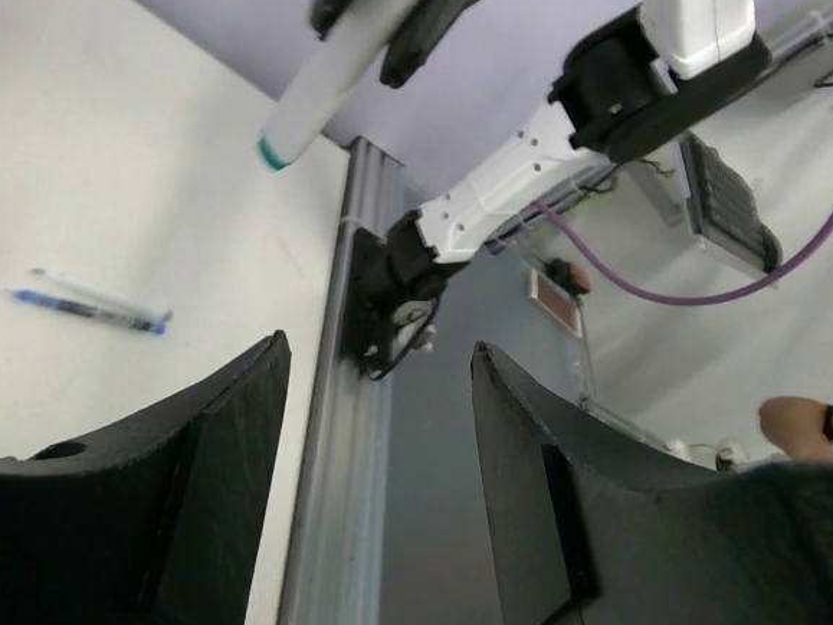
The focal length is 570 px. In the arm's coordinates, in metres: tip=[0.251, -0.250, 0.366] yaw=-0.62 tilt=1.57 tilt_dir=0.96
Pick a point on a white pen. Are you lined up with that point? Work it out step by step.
White pen: pixel (69, 282)
Where the gripper would land if it went straight down: (45, 577)
Error right in the image: about -0.065 m (measured in the arm's xy plane; from this camera angle, the point appears right of the landing spot)
Error up in the image: about 0.209 m
Image right, in the arm's axes = (cos(yaw), sin(yaw)) = (cos(-0.62), sin(-0.62)) = (0.814, -0.581)
Image up, in the arm's axes = (-sin(yaw), cos(yaw)) = (0.581, 0.814)
Move = error right * image right + error up * image up = -0.065 * (0.814, -0.581) + 0.209 * (0.581, 0.814) = (0.069, 0.208) m
New position = tip + move = (0.251, -0.250) + (0.069, 0.208) = (0.320, -0.042) m
Length of the move = sqrt(0.069^2 + 0.208^2) = 0.219 m
Lined up (within 0.02 m)? 0.219 >= 0.02, so no
